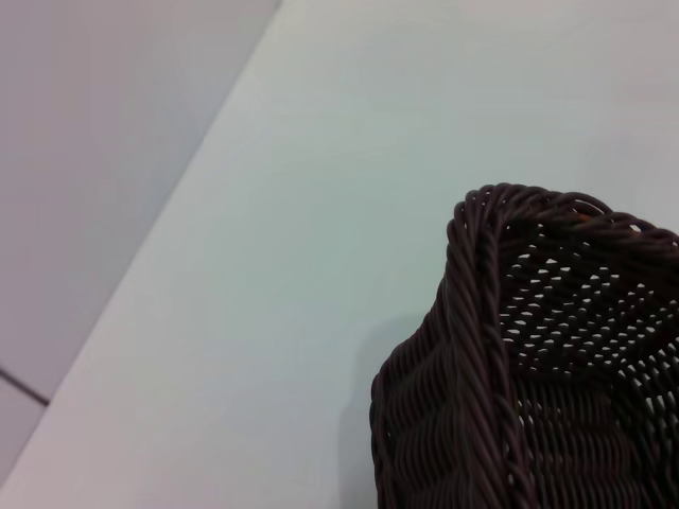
* **pixel (23, 409) z distance from camera (centimetres):** 38.8
* **pixel (408, 27) distance to camera (centimetres):** 47.7
* **range to pixel (153, 253) (centimetres):** 41.1
* **pixel (620, 115) camera range (centimetres):** 44.8
* **distance camera to pixel (295, 239) (centimetres):** 41.0
* **pixel (242, 442) distance from lens (centimetres):** 36.3
* **pixel (195, 351) camera distance (centimetres):** 38.5
